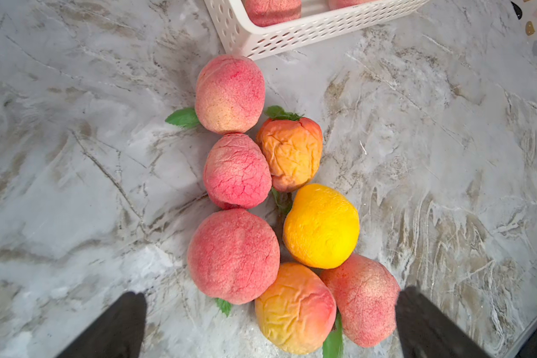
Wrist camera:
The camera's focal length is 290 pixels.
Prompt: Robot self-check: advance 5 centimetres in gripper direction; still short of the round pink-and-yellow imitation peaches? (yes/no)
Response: yes

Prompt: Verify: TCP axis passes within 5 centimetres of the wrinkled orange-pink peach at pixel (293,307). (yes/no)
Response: no

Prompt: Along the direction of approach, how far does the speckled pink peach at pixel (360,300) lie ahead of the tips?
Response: Roughly 9.9 centimetres.

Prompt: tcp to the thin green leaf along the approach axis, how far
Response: About 8.8 centimetres.

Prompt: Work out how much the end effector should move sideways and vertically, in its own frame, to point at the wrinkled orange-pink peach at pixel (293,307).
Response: Right: 1.8 centimetres; down: 12.6 centimetres.

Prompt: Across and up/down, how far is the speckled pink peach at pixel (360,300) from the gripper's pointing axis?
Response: Right: 7.4 centimetres; down: 13.5 centimetres.

